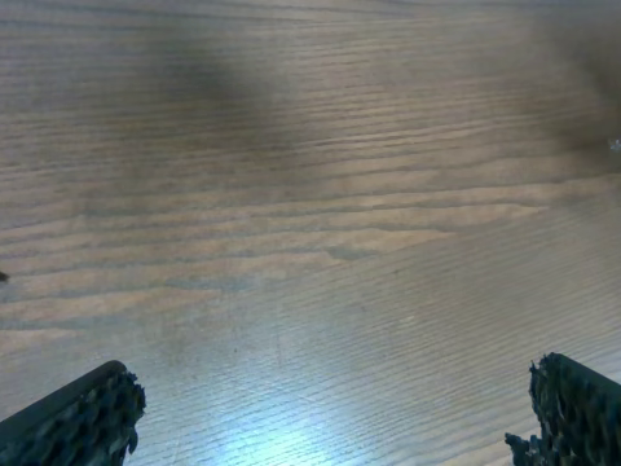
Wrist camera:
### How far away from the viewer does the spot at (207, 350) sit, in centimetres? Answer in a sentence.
Along the camera's viewing axis, the spot at (207, 350) is 27.4 centimetres out.

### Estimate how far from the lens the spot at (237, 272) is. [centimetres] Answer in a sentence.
The spot at (237, 272) appears at a camera distance of 28.6 centimetres.

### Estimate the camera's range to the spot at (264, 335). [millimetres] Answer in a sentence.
The spot at (264, 335) appears at a camera distance of 284 millimetres.

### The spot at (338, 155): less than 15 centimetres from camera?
No

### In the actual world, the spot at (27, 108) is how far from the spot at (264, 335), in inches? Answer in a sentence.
Measured point to point, the spot at (27, 108) and the spot at (264, 335) are 8.2 inches apart.

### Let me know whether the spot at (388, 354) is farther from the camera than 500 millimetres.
No

